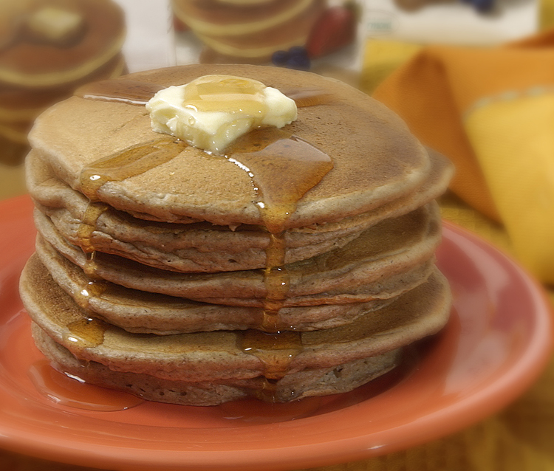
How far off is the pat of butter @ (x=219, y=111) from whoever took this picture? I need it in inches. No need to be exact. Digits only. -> 11
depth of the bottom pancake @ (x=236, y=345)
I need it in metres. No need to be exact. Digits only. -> 0.27
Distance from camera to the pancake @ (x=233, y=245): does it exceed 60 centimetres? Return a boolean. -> False
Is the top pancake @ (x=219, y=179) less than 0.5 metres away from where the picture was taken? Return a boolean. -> True
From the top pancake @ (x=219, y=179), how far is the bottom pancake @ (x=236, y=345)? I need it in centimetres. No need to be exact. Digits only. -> 5
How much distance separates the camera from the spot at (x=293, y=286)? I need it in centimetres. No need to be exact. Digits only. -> 26
